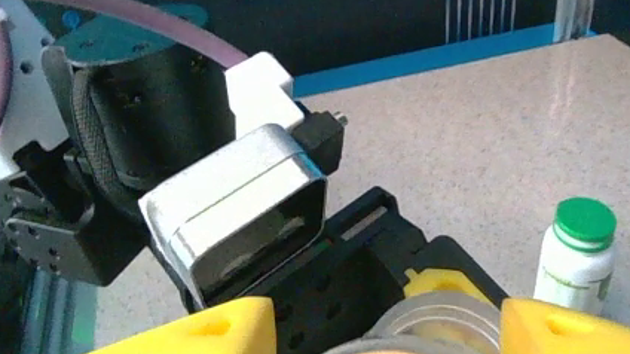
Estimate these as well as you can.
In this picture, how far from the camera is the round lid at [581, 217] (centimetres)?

About 39.0 centimetres.

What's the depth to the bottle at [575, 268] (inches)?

About 15.3 inches from the camera.

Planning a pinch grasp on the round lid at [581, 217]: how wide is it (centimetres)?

About 3.8 centimetres across.

